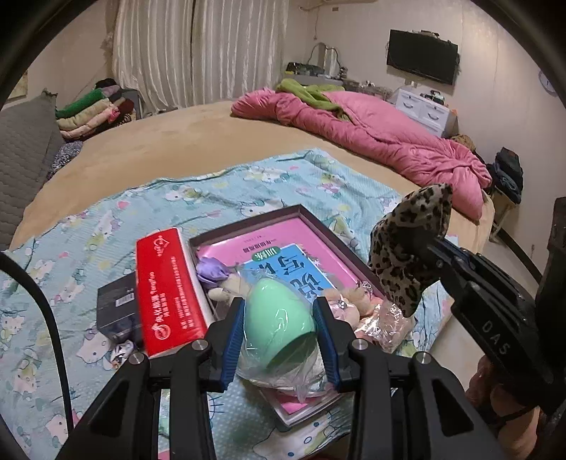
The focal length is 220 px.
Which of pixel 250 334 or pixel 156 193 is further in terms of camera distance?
pixel 156 193

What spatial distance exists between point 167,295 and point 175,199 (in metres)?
0.340

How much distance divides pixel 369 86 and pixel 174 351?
281.3 cm

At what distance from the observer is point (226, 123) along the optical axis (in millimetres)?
931

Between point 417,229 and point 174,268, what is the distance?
0.788 feet

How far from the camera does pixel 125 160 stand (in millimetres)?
625

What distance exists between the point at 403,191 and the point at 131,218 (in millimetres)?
735

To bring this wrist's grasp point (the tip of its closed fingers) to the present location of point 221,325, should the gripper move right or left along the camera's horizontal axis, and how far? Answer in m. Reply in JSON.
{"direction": "left", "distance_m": 0.027}

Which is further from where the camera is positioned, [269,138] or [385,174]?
[269,138]

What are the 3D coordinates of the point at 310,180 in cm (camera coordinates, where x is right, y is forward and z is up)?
(7.9, 55.1, 17.7)

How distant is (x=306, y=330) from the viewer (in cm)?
9.6

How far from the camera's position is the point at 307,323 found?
10.0 centimetres

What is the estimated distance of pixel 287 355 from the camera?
0.318ft

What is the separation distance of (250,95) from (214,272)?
1078 millimetres

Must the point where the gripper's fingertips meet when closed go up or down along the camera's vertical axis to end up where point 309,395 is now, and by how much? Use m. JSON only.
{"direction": "down", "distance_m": 0.124}

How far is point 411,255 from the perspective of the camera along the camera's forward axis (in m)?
0.126

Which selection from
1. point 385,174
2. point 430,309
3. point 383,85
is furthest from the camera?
point 383,85

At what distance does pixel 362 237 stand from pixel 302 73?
3.137 m

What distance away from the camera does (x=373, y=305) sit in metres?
0.279

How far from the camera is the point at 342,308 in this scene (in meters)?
0.254

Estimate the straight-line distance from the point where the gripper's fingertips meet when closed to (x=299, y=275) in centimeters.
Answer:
20.4

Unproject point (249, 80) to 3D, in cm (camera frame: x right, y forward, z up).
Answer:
(-42.5, 228.1, 226.8)

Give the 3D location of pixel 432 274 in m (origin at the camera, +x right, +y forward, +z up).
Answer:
(0.097, 0.114, -0.017)

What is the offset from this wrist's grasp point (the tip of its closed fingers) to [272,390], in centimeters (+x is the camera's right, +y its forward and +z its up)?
(-0.9, 7.4, -12.5)

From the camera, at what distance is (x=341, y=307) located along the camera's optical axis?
10.03 inches

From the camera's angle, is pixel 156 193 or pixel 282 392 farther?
pixel 156 193

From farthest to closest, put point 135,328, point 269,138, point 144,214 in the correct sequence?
point 269,138
point 144,214
point 135,328
